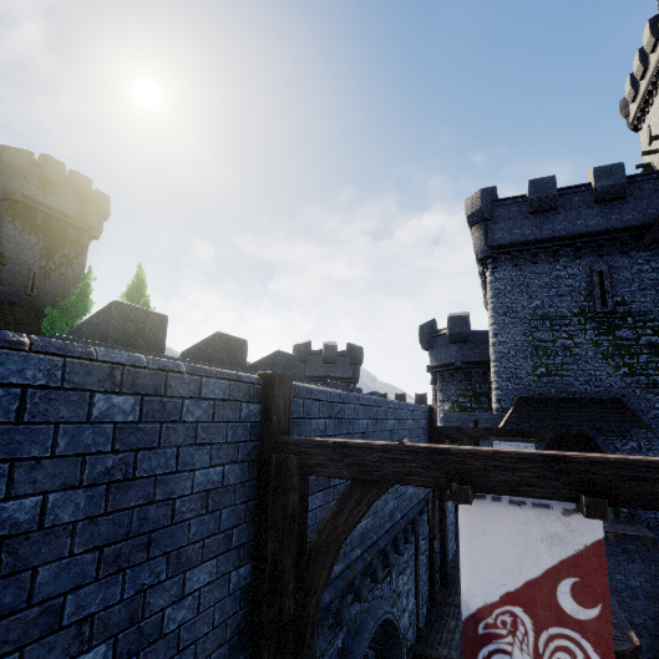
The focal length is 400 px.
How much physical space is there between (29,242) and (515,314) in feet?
108

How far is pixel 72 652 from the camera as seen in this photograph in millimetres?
2168

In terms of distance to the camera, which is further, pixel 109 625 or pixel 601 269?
pixel 601 269

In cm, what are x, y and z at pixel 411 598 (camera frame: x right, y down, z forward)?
(241, 795, 1156)

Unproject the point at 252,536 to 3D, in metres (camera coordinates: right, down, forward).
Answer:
(-0.75, 2.01, 3.78)

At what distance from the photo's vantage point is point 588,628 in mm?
3085

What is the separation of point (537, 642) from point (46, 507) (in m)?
3.74

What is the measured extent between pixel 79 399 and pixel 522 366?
22535mm

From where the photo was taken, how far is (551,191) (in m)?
21.9

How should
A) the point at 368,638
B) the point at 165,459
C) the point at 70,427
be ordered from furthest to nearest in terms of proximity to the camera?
the point at 368,638
the point at 165,459
the point at 70,427

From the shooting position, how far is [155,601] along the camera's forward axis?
2701mm

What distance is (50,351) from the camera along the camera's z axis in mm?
2188

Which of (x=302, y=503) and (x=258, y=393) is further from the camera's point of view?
(x=258, y=393)

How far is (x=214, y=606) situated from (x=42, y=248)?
34.0 metres

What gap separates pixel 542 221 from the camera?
2225 cm

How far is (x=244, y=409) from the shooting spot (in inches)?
150

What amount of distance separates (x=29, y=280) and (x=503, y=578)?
34.2 metres

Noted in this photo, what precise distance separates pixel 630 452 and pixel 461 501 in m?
21.2

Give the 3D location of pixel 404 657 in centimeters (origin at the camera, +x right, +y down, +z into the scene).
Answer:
(183, 807, 959)

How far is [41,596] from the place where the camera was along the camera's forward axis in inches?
80.6

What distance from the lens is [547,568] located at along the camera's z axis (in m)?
3.27

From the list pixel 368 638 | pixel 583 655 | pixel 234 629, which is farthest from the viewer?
pixel 368 638
